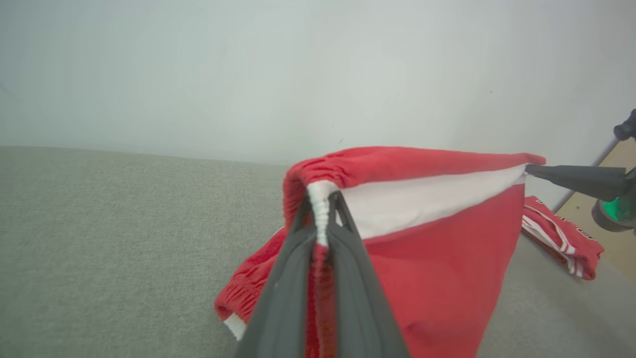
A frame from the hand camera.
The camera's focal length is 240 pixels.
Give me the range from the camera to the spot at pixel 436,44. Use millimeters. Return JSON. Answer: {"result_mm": 518}
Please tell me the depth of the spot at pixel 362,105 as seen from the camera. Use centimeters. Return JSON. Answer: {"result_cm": 54.4}
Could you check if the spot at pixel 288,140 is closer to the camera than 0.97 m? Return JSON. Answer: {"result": true}
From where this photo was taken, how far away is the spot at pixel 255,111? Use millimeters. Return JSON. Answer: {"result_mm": 480}
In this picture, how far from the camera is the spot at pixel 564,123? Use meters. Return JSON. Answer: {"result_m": 0.802}
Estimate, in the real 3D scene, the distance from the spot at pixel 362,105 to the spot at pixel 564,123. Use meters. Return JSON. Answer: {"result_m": 0.811}
